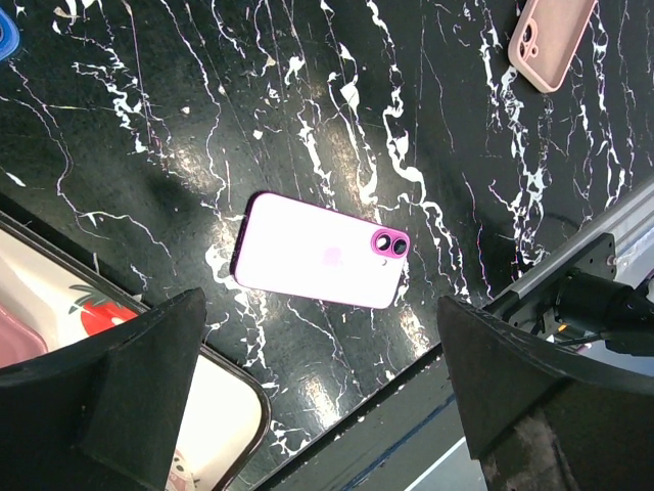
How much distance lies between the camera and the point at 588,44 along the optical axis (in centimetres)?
41.2

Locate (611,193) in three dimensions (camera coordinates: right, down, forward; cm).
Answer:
(35.3, -6.9, 49.2)

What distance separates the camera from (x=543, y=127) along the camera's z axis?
1.338 feet

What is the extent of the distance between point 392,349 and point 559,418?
312 mm

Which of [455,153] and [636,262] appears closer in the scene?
[455,153]

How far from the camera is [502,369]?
3.79 inches

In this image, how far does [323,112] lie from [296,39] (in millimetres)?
51

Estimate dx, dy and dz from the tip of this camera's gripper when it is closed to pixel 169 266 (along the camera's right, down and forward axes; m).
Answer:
(-0.105, -0.008, 0.118)

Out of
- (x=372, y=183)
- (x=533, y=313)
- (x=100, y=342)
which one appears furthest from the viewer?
(x=533, y=313)

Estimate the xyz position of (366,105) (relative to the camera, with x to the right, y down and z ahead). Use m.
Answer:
(0.029, -0.111, 0.309)

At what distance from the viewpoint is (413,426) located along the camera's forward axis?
411mm

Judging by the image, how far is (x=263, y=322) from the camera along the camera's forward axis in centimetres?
30.8

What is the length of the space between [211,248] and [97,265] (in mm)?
70

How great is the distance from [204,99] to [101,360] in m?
0.214

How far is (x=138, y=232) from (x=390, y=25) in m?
0.240

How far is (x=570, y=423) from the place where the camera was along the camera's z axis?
70 mm

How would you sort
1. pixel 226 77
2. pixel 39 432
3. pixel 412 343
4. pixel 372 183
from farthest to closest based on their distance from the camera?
pixel 412 343
pixel 372 183
pixel 226 77
pixel 39 432

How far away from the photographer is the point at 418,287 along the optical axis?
37.5cm

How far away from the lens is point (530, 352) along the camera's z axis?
3.51 inches

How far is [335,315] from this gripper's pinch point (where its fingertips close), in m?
0.193

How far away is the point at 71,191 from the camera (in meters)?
0.232

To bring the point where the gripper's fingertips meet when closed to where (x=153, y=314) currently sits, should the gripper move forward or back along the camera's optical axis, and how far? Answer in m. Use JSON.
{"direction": "back", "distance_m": 0.037}

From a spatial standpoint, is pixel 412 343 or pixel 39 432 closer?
pixel 39 432

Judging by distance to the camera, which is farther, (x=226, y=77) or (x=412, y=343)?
(x=412, y=343)

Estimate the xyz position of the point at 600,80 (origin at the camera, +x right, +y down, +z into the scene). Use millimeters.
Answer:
(299, -186, 434)

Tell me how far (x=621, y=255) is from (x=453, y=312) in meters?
0.536

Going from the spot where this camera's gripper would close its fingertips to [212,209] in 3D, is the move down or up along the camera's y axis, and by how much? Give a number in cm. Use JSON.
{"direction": "up", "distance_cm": 4.7}
